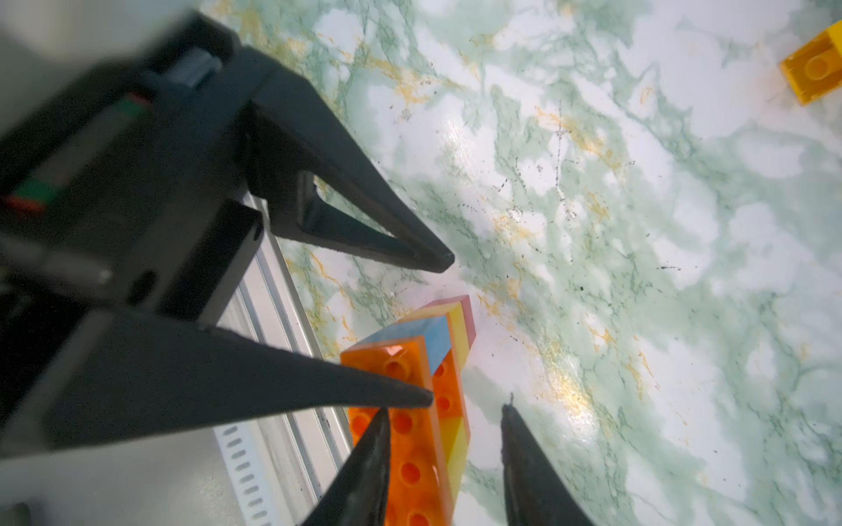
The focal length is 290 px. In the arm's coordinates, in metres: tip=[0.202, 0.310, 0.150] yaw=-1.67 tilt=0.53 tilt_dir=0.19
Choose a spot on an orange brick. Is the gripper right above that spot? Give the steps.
Orange brick: at (415, 455)
Going straight down, the gripper lands at: (472, 338)
Gap right in the picture ≈ -0.013 m
Gap up in the picture ≈ -0.012 m
Picture right, in the arm's axes = (cos(yaw), sin(yaw)) = (cos(-1.67), sin(-1.67)) = (-0.099, -0.995)
Picture up, in the arm's axes = (-sin(yaw), cos(yaw)) = (0.995, -0.099)
Move = gap right × picture right + gap up × picture up = -0.013 × (-0.099, -0.995) + (-0.012) × (0.995, -0.099) = (-0.011, 0.014) m
Target = tip + move = (0.202, 0.310) + (-0.011, 0.014) = (0.191, 0.324) m
Length of the move = √((-0.011)² + 0.014²) = 0.018 m
Lined up (within 0.02 m)? 0.018 < 0.02, so yes
